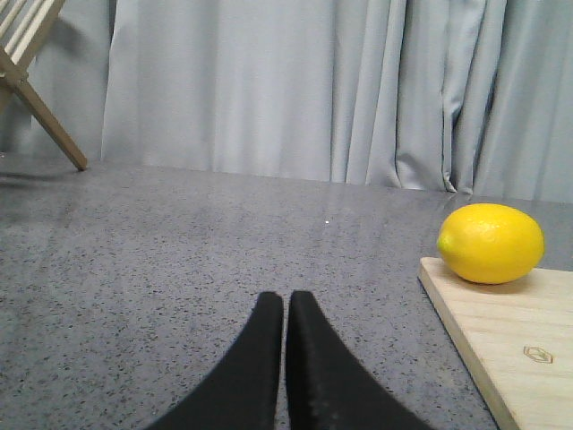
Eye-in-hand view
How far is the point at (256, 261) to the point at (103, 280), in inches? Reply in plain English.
About 5.2 in.
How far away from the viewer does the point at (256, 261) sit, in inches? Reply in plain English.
About 16.2 in.
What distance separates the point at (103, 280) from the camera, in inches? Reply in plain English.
About 14.0 in from the camera.
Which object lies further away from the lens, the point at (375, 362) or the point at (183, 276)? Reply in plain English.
It would be the point at (183, 276).
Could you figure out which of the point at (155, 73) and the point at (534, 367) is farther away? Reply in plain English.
I think the point at (155, 73).
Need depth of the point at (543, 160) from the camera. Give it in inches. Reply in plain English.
Close to 29.0 in.
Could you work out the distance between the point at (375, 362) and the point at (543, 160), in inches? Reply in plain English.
It's about 23.9 in.
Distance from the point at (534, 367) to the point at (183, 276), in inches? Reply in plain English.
10.2 in or so.
